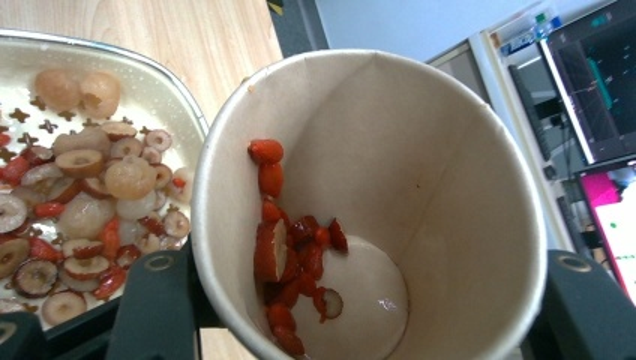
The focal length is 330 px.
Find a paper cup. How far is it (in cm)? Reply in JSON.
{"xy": [351, 107], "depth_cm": 10.7}
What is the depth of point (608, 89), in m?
1.30
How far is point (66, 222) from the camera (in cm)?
14.9
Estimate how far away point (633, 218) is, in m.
1.28
